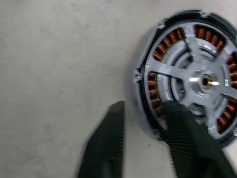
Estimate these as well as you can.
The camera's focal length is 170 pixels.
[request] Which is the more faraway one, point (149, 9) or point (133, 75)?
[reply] Point (149, 9) is further away.
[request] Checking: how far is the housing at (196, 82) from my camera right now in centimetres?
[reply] Looks like 10.3 centimetres.
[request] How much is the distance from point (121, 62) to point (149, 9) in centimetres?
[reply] Around 4.7 centimetres.
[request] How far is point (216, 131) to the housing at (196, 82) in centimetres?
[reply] roughly 3.6 centimetres
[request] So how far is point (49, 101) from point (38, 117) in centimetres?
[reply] Estimated: 1.1 centimetres.
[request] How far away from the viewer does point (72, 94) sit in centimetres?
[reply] Estimated at 10.9 centimetres.
